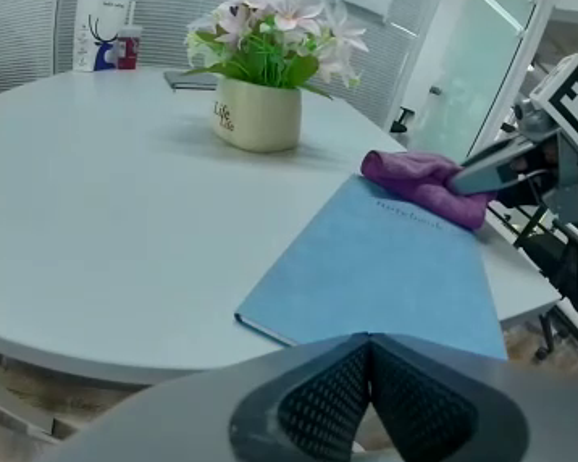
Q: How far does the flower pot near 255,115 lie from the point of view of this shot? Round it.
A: 27 cm
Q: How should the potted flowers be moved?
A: Grip the pot by its sides and keep it upright, without squeezing the petals.
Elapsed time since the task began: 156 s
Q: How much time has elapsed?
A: 156 seconds
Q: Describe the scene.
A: A white table in a bright room holds a light blue notebook, a pot of pale flowers and a few small items at the back. On the right, another robot gripper holds a purple cloth over the notebook. Blinds and a glass door are visible in the background.
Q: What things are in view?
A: A white table, a blue notebook, a purple cloth, a flower pot with pale flowers, a white box, a small red and white container, a dark flat item and robot grippers.
